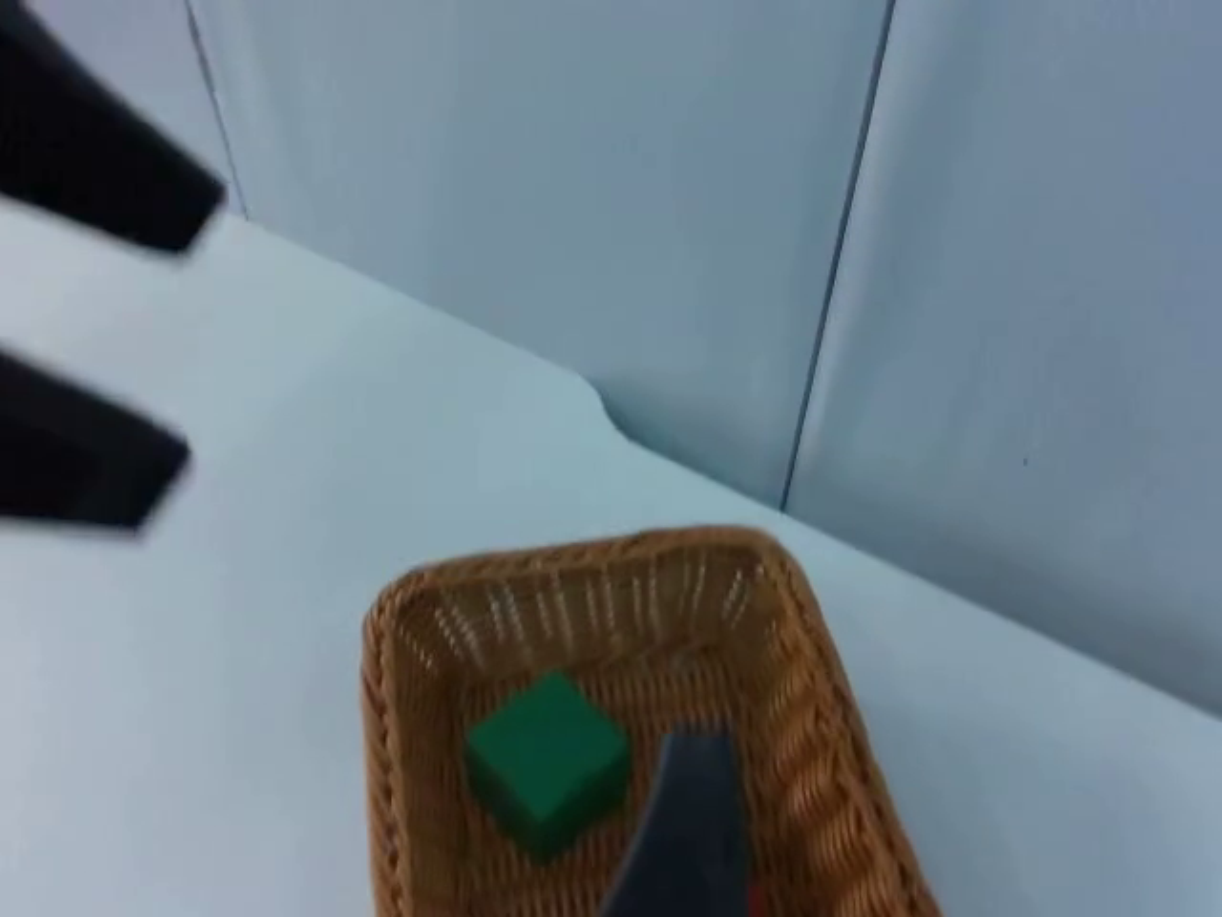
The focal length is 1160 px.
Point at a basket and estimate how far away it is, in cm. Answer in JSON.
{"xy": [684, 625], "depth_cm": 54.7}
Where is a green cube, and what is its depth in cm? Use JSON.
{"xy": [545, 759], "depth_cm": 45.9}
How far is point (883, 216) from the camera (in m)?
0.491
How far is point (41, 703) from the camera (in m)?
0.541
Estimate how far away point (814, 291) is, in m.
0.541
